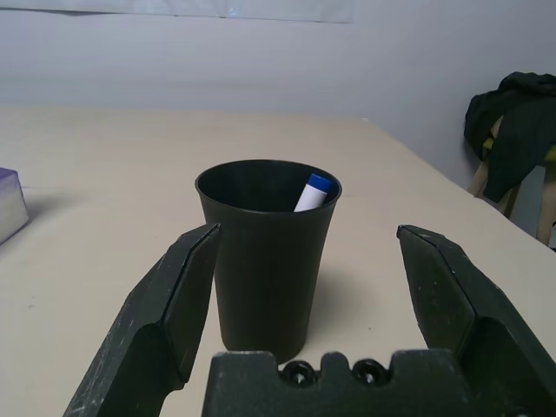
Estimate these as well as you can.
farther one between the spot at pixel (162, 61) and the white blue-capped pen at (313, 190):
the spot at pixel (162, 61)
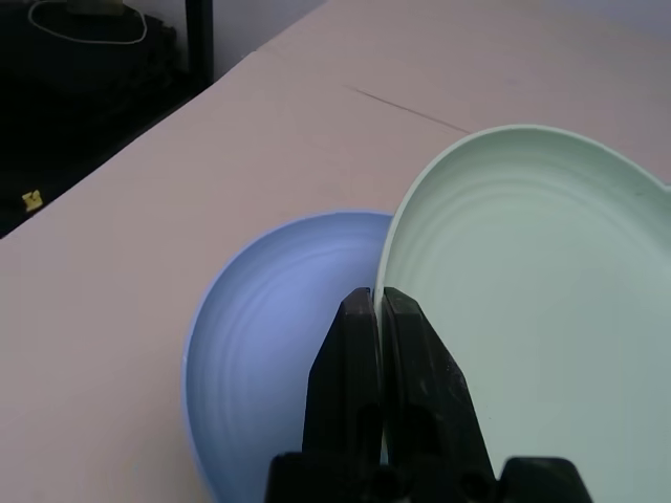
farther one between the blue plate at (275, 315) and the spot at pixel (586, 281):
the blue plate at (275, 315)
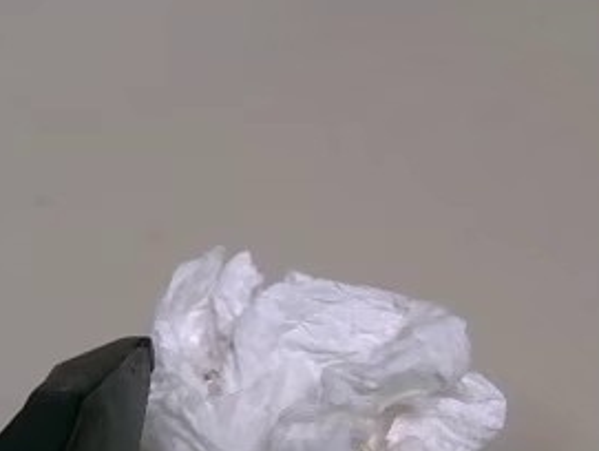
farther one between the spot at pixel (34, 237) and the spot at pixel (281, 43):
the spot at pixel (281, 43)
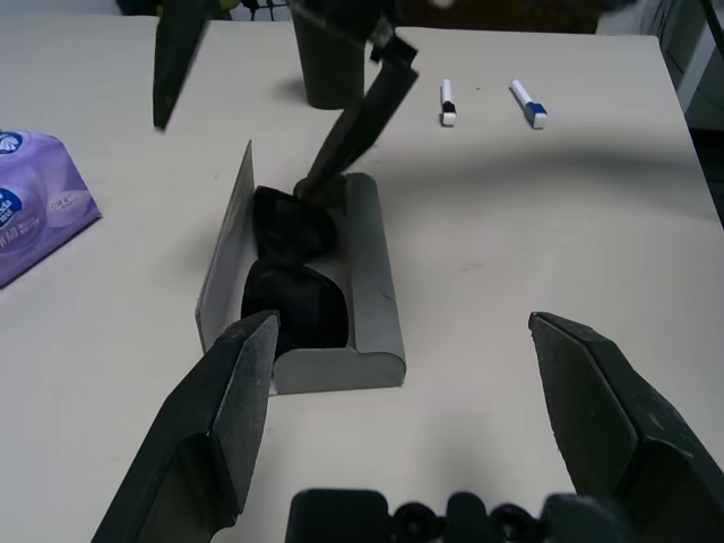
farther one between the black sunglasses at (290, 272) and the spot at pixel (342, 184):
the spot at pixel (342, 184)
